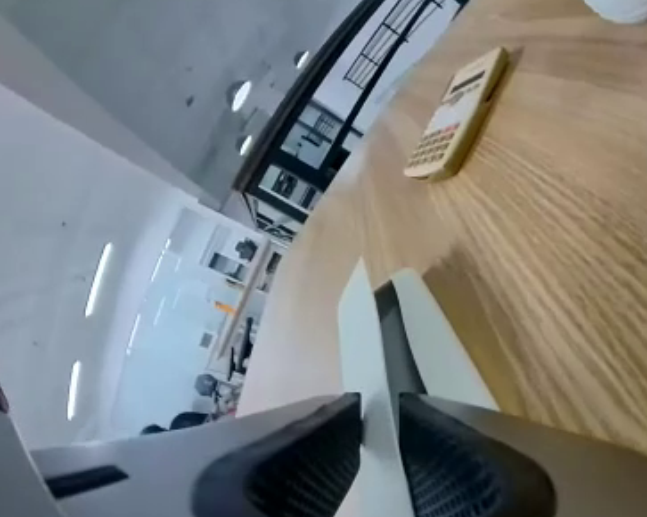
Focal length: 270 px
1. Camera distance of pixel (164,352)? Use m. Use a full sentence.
The estimated depth of pixel (164,352) from the camera is 4.719 m.
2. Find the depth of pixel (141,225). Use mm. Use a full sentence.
Pixel (141,225) is at a depth of 4546 mm.
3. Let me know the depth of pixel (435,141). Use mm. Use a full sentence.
The depth of pixel (435,141) is 221 mm.
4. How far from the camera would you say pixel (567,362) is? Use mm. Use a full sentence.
The z-distance from the camera to pixel (567,362) is 70 mm.
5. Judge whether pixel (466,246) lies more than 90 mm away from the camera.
yes
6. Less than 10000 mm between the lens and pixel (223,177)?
yes
